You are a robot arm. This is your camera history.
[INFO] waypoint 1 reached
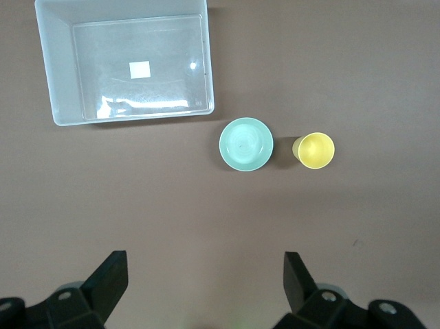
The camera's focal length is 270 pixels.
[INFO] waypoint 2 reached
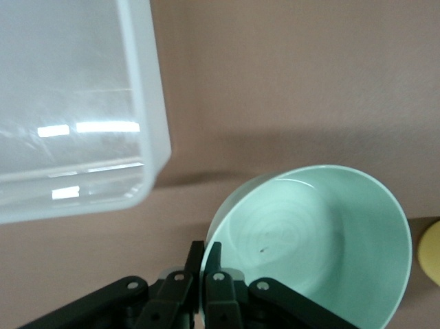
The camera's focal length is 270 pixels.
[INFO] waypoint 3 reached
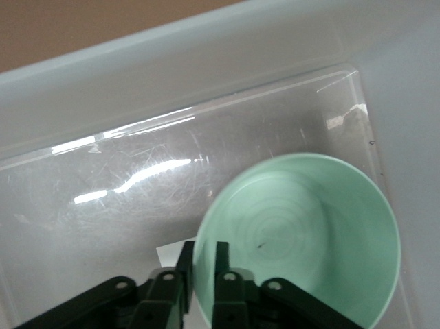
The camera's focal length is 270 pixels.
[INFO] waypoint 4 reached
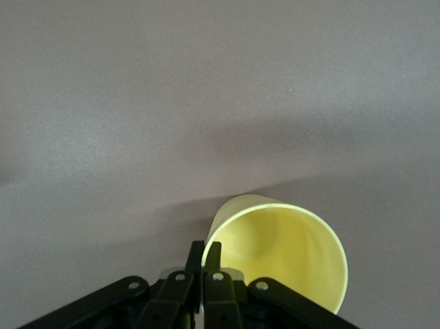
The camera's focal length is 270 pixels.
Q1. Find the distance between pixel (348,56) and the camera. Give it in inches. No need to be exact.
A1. 8 inches

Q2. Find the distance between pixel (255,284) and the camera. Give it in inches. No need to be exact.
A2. 4 inches

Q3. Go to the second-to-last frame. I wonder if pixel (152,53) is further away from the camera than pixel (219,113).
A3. No

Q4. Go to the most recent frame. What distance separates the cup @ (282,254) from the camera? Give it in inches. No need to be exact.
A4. 8 inches

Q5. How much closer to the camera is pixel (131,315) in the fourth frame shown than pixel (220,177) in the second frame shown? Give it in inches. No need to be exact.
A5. 4 inches

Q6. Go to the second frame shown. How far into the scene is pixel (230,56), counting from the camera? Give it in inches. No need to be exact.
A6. 8 inches

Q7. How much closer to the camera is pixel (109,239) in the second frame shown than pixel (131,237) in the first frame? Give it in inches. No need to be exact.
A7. 18 inches

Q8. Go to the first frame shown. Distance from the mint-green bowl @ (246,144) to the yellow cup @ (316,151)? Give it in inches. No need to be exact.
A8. 6 inches

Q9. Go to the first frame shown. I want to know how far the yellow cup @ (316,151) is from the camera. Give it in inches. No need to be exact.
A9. 24 inches

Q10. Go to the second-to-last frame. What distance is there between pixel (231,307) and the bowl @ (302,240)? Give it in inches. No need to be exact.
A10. 5 inches

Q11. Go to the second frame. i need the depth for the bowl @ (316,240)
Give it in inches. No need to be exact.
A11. 7 inches

